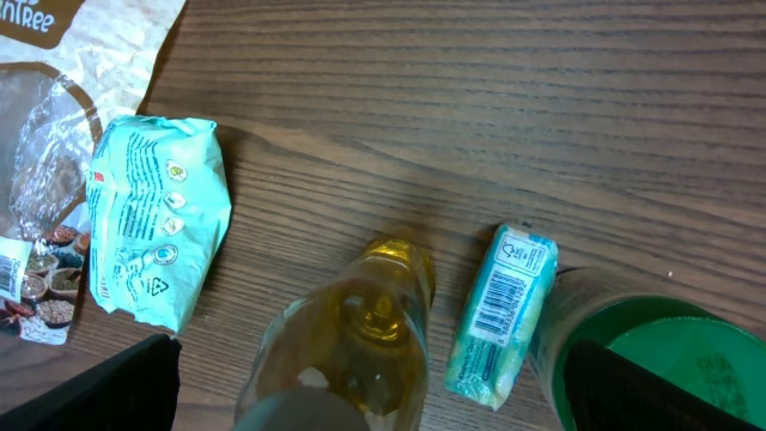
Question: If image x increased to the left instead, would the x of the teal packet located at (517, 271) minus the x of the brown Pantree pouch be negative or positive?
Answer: negative

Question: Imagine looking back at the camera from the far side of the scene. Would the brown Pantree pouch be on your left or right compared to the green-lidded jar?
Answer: right

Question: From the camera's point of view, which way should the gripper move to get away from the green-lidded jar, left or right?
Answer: left

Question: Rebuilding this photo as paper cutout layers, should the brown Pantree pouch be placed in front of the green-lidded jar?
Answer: no

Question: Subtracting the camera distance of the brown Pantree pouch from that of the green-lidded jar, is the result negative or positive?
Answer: negative

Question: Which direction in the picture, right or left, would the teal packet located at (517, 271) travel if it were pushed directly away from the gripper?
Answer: right

